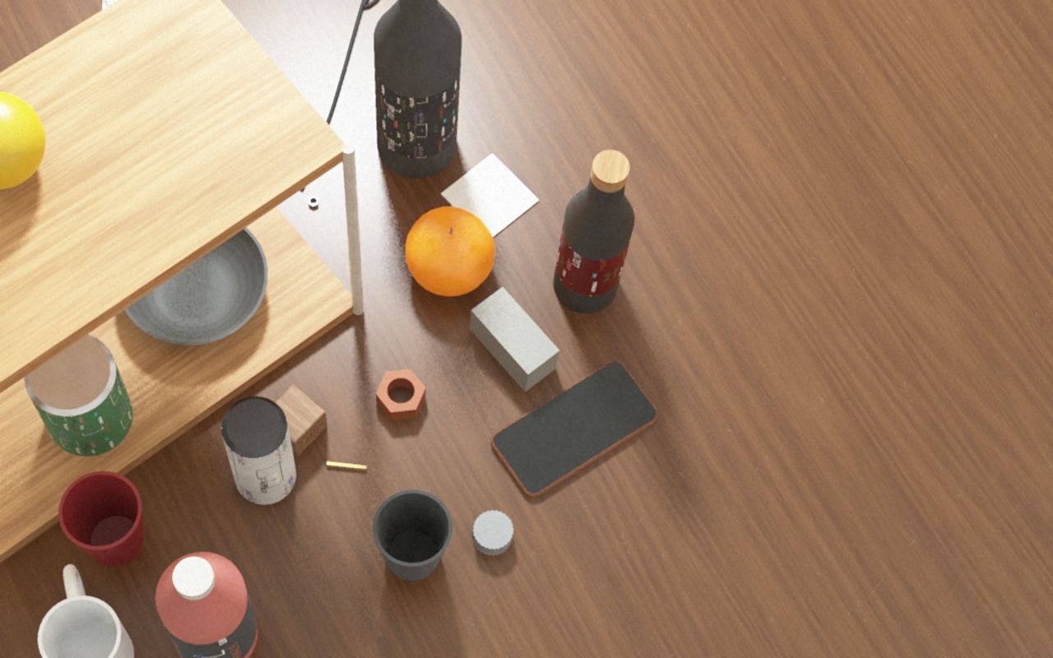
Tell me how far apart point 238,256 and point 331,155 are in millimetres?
301

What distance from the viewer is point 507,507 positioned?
1.601m

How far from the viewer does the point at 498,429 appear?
1629 mm

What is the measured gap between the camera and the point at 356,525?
1587 millimetres

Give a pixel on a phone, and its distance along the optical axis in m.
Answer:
(573,428), 1.625 m

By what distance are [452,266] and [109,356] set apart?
310mm

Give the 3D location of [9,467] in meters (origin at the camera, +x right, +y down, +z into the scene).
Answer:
(-0.444, 0.119, 1.571)

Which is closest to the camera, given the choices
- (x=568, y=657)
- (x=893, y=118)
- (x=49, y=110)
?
(x=49, y=110)

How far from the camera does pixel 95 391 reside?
1.486 meters

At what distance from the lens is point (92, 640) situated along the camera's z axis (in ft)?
5.020

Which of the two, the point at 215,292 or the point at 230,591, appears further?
the point at 215,292

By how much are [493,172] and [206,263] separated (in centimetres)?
28.3

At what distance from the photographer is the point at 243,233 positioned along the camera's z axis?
1.640 metres

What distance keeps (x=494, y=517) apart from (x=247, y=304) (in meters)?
0.292

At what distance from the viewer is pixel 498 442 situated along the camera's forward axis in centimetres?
161.6

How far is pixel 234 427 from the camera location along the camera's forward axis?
147.4 cm

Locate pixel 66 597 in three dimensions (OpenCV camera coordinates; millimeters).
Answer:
(-389, 227, 1547)

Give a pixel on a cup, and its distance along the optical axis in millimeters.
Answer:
[412,533], 1583 millimeters

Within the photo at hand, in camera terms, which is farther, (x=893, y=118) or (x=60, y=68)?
(x=893, y=118)
